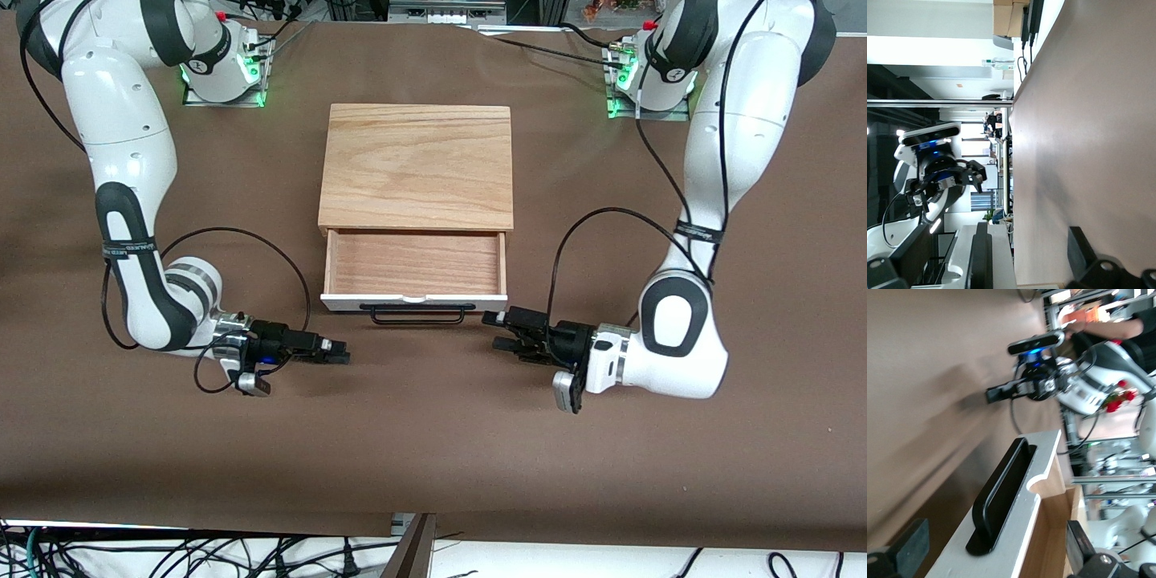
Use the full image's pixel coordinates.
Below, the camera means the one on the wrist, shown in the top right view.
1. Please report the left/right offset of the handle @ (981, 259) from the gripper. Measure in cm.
I'd say 1.8 cm to the left.
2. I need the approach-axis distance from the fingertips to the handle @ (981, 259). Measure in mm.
28 mm more.
